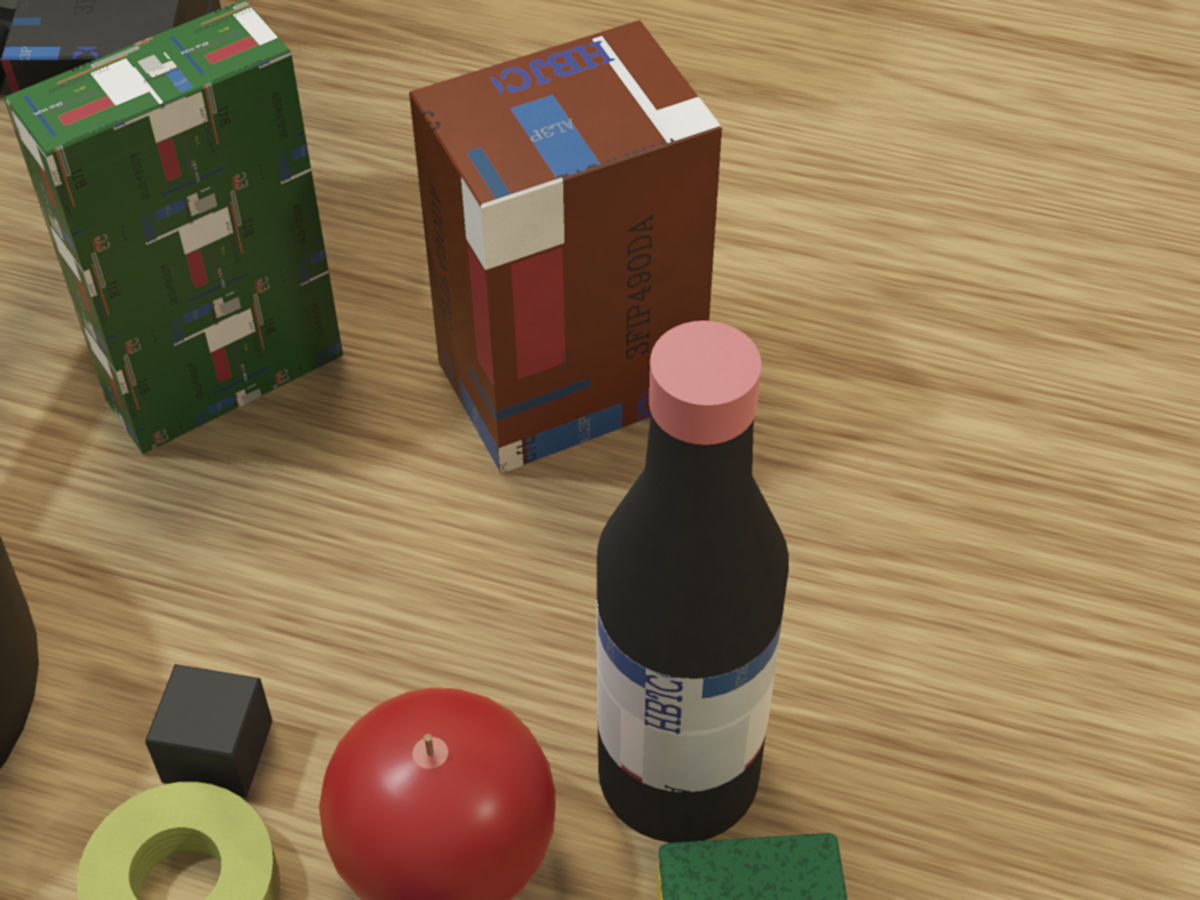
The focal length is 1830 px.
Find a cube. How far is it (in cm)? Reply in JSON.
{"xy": [210, 729], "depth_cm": 65.3}
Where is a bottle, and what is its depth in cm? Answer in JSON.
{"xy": [690, 600], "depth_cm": 54.4}
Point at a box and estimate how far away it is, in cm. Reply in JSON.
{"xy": [564, 234], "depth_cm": 67.1}
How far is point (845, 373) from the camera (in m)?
0.797
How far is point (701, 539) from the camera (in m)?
0.532
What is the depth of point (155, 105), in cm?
65.0
